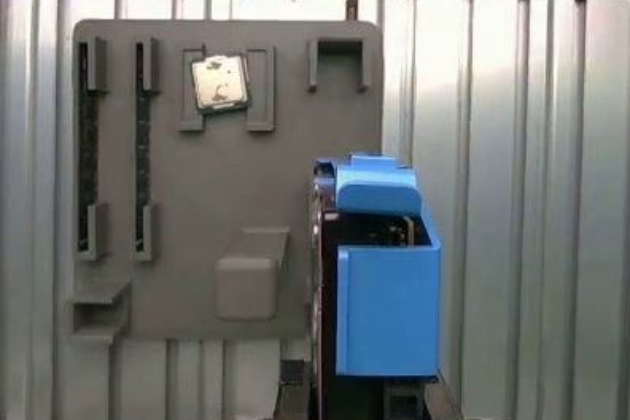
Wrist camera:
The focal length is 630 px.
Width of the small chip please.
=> 3.5 centimeters
